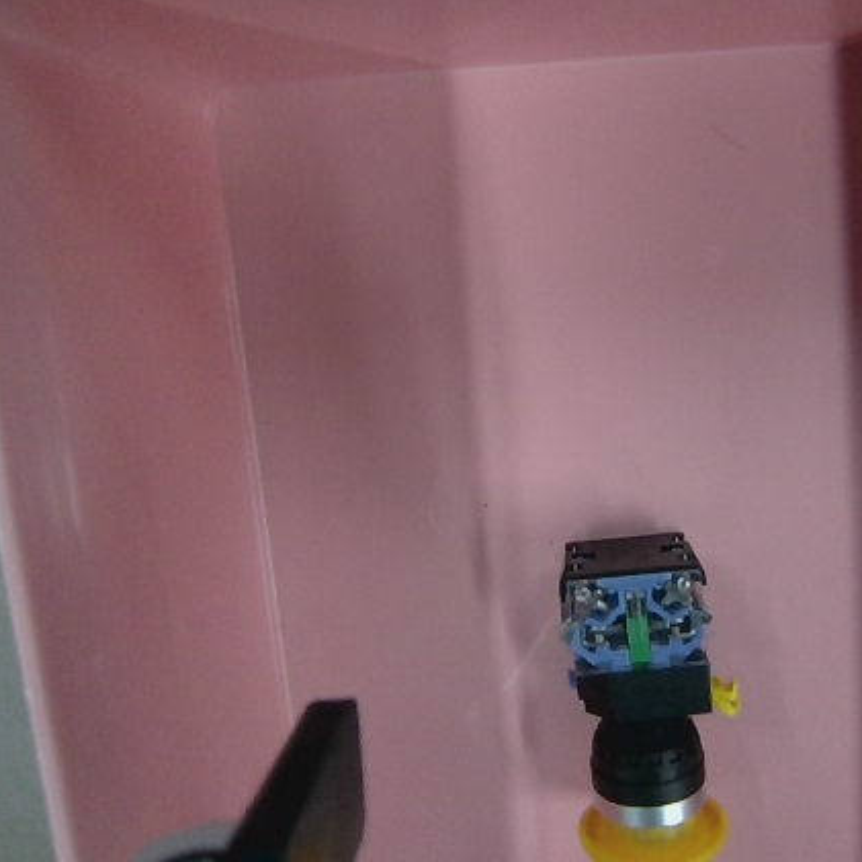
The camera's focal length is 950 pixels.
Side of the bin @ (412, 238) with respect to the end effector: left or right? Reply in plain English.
That's left.
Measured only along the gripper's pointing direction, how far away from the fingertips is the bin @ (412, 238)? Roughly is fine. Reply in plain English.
Roughly 9 centimeters ahead of the tips.
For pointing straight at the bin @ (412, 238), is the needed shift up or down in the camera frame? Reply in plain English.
Up, in the image.
